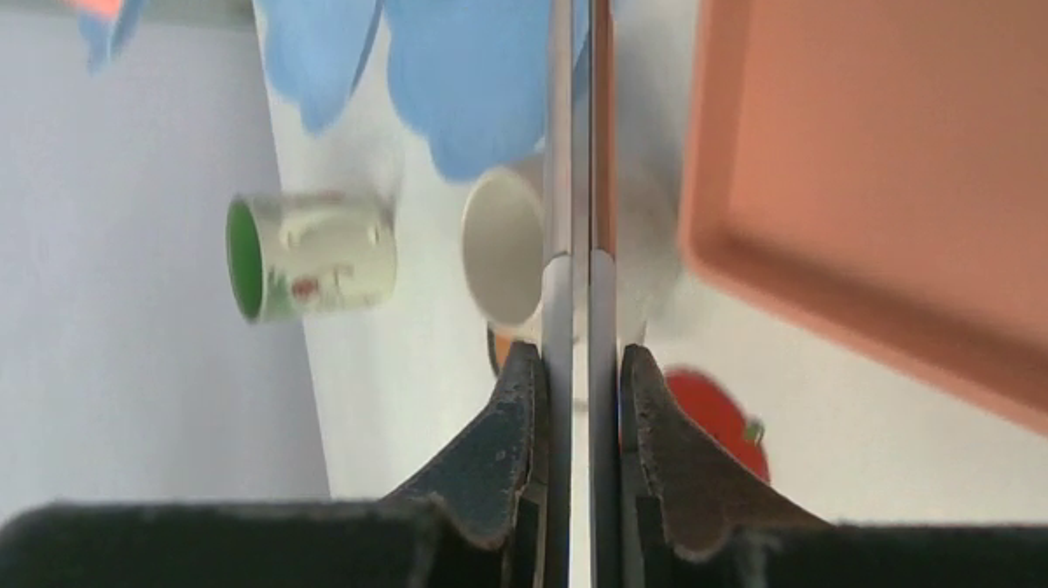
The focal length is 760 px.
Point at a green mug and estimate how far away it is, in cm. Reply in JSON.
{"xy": [313, 250], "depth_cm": 58.9}
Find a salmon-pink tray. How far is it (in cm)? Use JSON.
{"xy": [1012, 133], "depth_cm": 23.8}
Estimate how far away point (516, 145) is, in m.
0.46
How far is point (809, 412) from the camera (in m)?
0.33
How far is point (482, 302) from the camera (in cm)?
36.7
